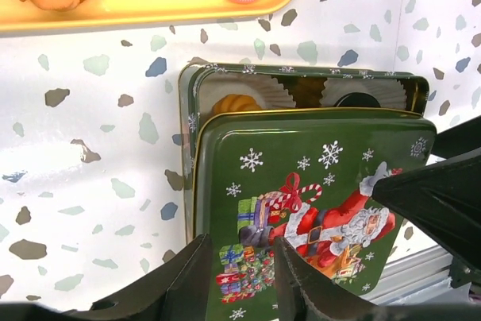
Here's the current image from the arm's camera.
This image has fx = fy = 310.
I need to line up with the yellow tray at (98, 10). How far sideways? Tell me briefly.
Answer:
Should be 0.08 metres to the left.
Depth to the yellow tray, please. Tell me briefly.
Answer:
0.17 metres, roughly.
